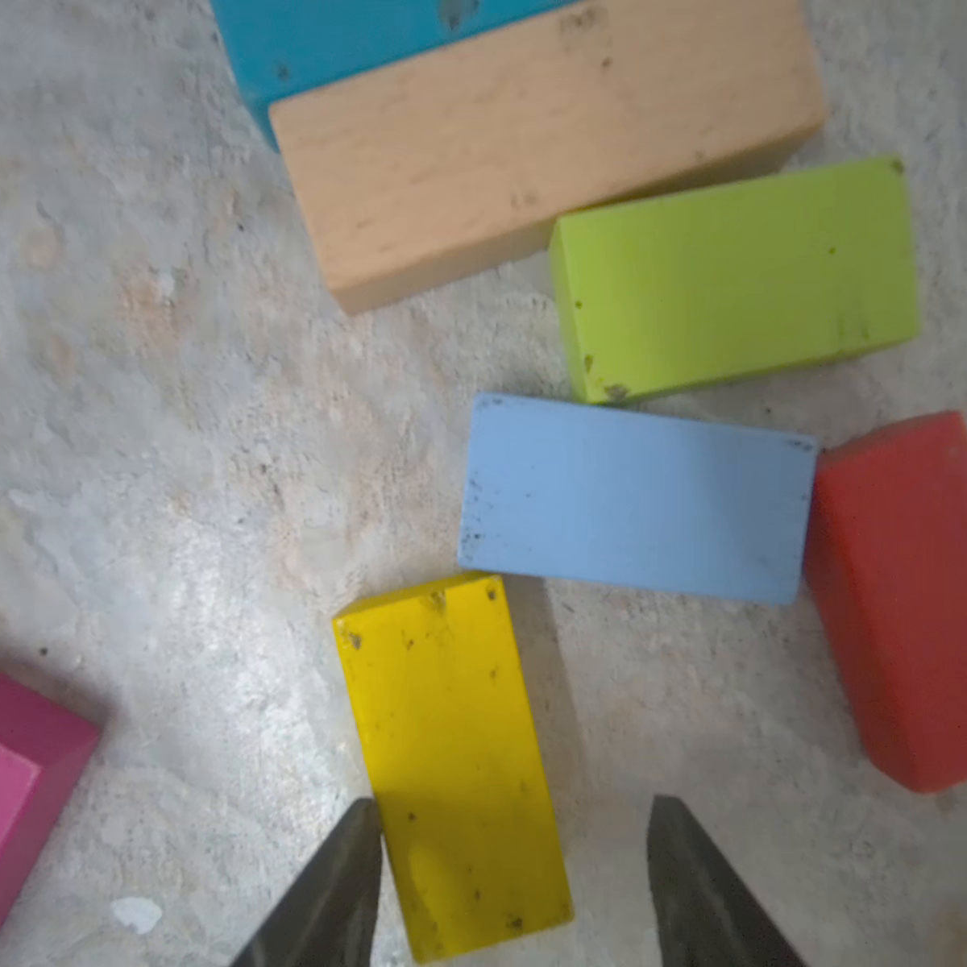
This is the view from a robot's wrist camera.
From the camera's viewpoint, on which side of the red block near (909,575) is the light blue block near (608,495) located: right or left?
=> Left
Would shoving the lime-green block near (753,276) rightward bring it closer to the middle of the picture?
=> No
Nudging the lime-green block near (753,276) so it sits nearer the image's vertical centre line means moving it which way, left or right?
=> Left
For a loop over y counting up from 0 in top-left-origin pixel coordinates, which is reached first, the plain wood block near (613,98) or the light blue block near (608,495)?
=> The plain wood block
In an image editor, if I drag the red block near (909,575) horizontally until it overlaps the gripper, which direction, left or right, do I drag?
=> Left
